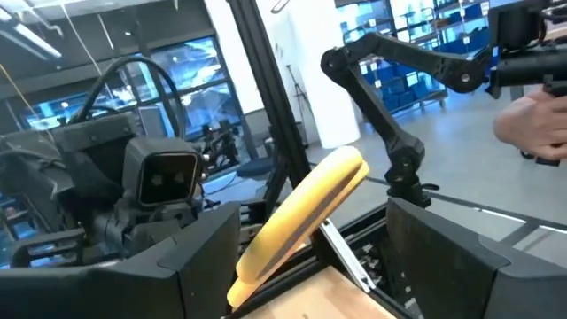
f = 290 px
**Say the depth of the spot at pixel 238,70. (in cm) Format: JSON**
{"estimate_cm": 419.8}

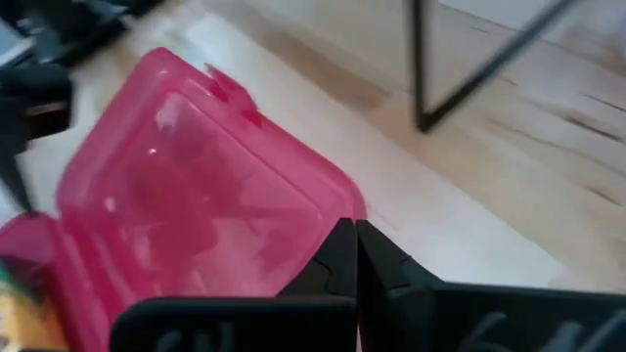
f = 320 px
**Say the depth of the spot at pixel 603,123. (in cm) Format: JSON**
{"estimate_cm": 19.0}

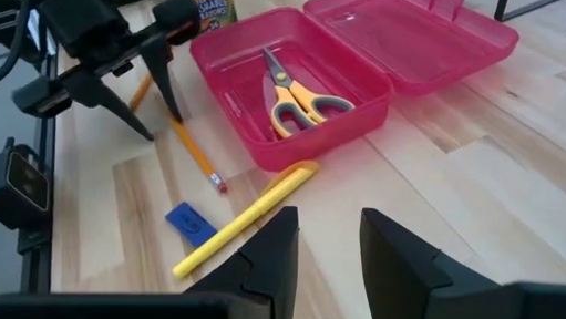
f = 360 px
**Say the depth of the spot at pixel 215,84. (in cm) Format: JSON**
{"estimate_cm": 41.2}

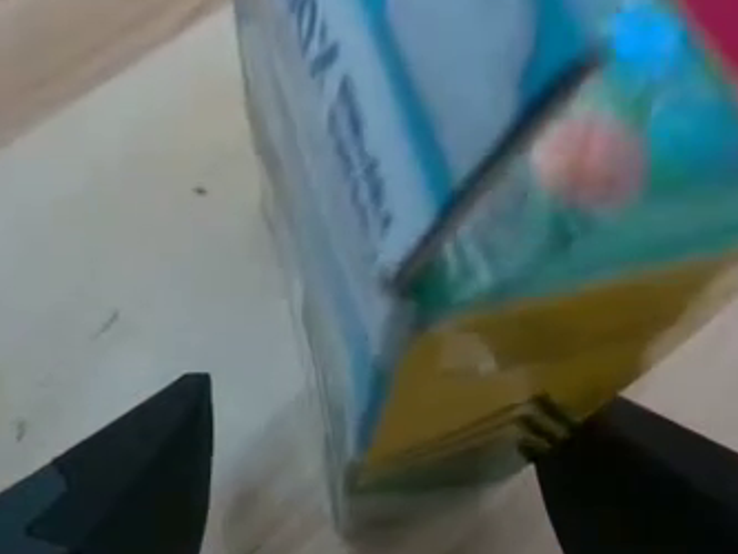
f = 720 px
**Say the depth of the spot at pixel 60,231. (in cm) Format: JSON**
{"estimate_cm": 15.5}

